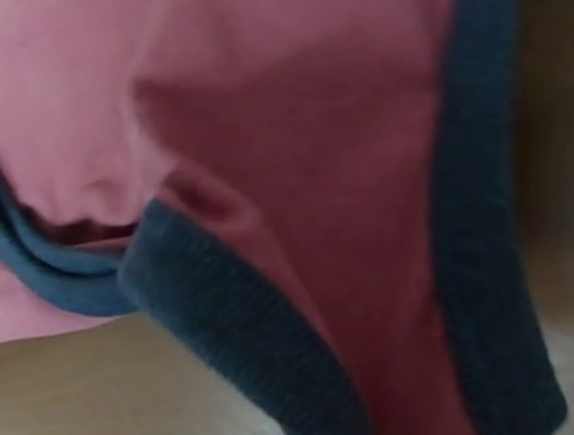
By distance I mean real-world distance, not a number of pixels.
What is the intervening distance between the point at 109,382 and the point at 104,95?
10.4cm

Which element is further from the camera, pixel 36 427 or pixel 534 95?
pixel 36 427

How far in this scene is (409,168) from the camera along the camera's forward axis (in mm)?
117

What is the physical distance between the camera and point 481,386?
11.2cm

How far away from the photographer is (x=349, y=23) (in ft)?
0.389

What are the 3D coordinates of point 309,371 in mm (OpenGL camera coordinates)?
(3, -22, -79)

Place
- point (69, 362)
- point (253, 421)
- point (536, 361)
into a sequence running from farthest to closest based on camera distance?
point (69, 362)
point (253, 421)
point (536, 361)

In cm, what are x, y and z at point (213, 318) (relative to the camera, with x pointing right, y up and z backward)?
(-1.1, -1.5, -8.0)

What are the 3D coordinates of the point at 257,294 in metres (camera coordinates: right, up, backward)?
(-0.004, -0.011, -0.082)

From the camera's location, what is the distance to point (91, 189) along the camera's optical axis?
0.570 ft

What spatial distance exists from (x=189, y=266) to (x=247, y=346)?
0.014 m

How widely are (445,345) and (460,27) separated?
70 mm

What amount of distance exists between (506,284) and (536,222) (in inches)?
1.03

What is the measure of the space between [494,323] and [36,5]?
178 mm

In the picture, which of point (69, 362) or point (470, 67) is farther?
point (69, 362)

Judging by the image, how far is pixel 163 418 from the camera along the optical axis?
18.9 centimetres

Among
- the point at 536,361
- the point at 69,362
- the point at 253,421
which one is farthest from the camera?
the point at 69,362

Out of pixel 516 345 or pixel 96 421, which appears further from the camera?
pixel 96 421

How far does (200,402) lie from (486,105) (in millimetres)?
131

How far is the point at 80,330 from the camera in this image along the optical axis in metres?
0.198

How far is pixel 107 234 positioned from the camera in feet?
0.579

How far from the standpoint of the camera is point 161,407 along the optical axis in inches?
7.43

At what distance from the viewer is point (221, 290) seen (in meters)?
0.081
